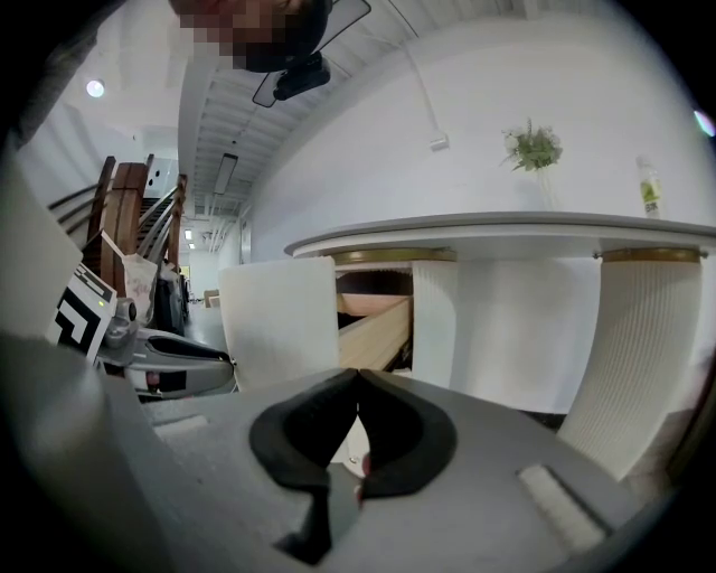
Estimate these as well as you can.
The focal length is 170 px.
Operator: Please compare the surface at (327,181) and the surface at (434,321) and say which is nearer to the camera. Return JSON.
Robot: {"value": "surface at (434,321)"}
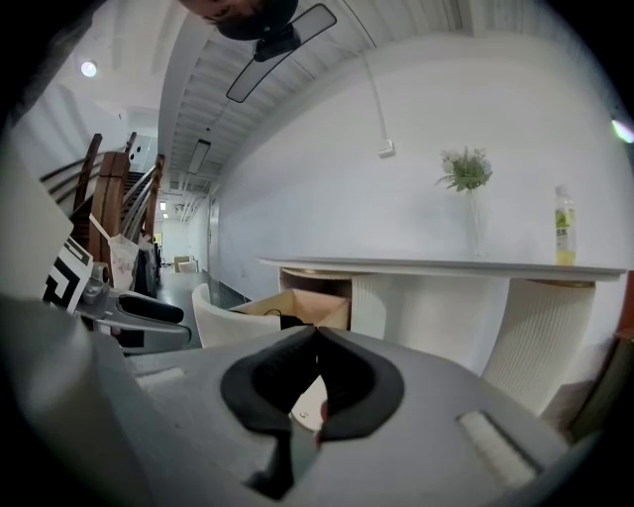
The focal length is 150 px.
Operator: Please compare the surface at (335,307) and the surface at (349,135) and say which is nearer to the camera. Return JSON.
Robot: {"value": "surface at (335,307)"}
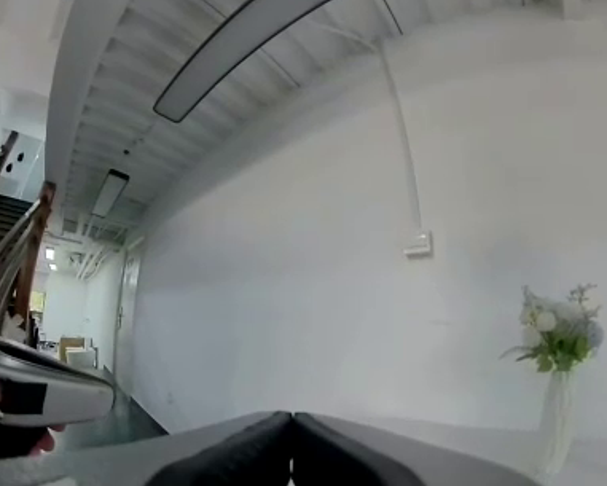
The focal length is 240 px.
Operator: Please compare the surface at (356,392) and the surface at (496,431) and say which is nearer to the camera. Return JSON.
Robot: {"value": "surface at (496,431)"}
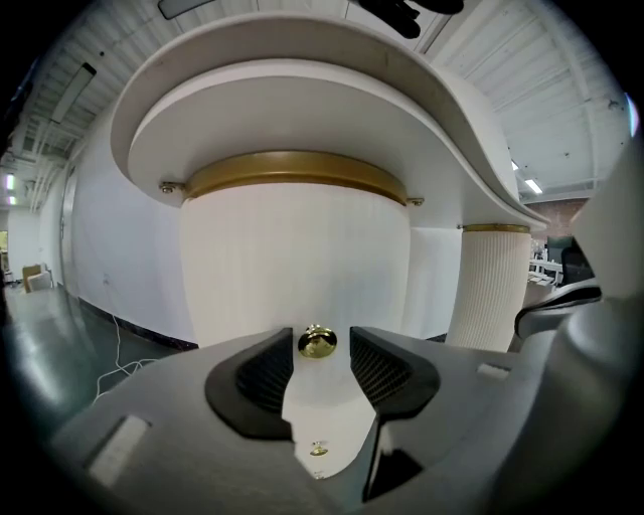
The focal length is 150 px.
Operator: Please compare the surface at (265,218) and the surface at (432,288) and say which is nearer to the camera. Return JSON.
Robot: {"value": "surface at (265,218)"}
